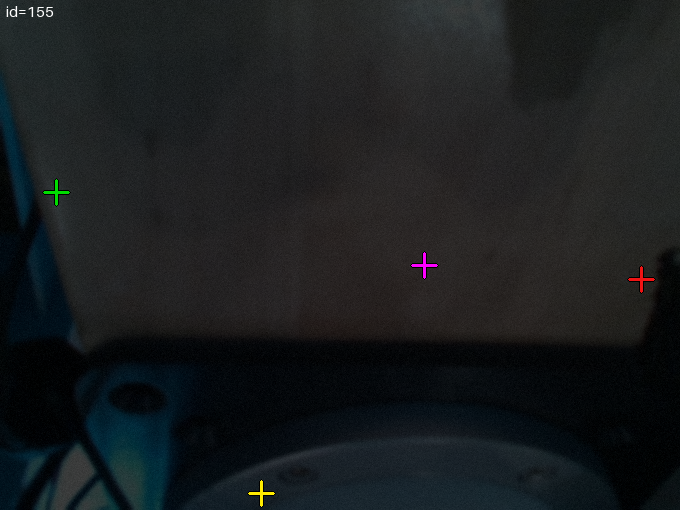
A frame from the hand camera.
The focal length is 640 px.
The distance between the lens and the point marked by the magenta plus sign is 120 mm.
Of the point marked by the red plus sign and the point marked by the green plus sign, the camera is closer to the point marked by the green plus sign.
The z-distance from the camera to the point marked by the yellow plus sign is 144 mm.
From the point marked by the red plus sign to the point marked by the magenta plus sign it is 43 mm.
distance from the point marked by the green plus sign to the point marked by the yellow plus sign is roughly 80 mm
